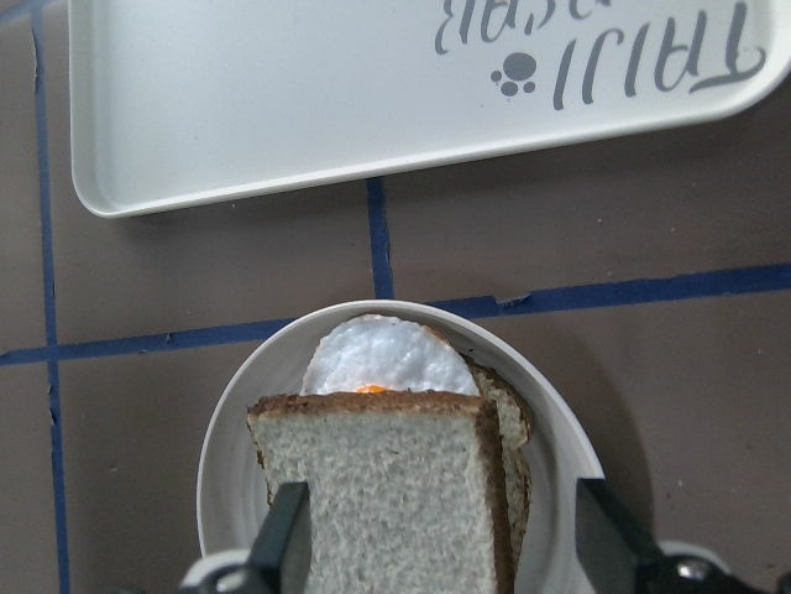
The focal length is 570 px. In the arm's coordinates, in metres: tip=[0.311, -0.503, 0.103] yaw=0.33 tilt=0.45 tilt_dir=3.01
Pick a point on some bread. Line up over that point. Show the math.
Bread: at (383, 482)
Where the gripper would land: (492, 469)
Offset right in the image ≈ -0.045 m
Offset up in the image ≈ -0.008 m
Image right, in the arm's axes = (cos(yaw), sin(yaw)) = (cos(0.33), sin(0.33)) = (0.946, 0.324)
Image up, in the arm's axes = (-sin(yaw), cos(yaw)) = (-0.324, 0.946)
Move = offset right × image right + offset up × image up = -0.045 × (0.946, 0.324) + (-0.008) × (-0.324, 0.946) = (-0.040, -0.022) m
New position = tip + move = (0.311, -0.503) + (-0.040, -0.022) = (0.271, -0.525) m
Distance to move = √((-0.040)² + (-0.022)²) = 0.046 m
Lined up before moving (within 0.02 m)? 0.046 ≥ 0.02, so no
